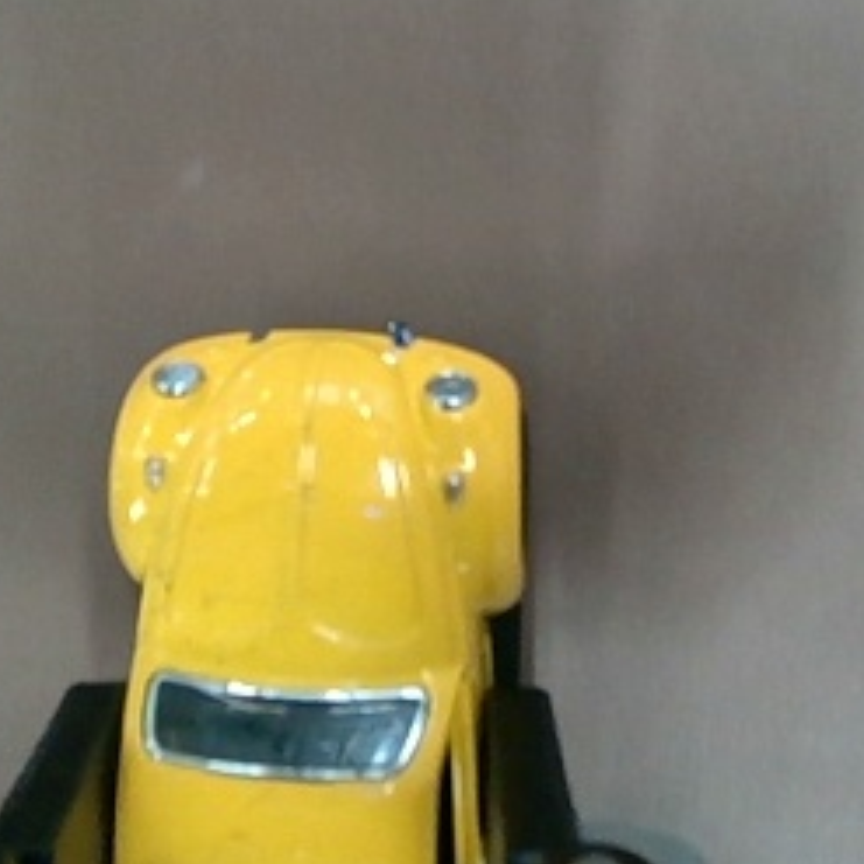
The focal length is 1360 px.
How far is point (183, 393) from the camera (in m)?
0.143
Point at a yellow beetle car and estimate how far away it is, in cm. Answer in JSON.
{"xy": [309, 718], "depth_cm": 13.2}
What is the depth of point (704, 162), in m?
0.151
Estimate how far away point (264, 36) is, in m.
0.157
